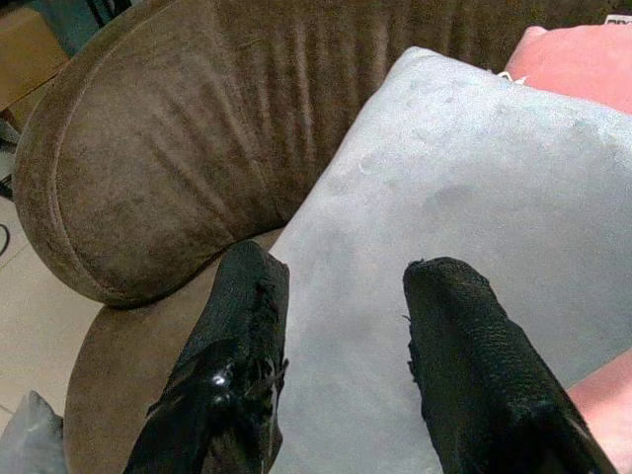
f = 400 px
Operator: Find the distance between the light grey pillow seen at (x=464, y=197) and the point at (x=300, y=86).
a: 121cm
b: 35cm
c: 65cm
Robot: b
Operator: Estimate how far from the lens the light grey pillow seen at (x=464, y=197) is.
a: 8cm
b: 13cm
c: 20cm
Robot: c
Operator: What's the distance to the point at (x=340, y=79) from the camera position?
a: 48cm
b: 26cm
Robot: a
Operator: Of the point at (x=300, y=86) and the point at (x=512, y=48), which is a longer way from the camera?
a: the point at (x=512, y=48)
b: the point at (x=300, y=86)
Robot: b
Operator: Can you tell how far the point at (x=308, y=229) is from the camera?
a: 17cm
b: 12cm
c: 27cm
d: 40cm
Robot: c
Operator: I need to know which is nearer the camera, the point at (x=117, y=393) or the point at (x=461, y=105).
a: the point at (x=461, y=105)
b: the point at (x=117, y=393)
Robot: a
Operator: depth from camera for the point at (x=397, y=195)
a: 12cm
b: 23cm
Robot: b
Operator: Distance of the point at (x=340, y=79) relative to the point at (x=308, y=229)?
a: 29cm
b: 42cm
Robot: a
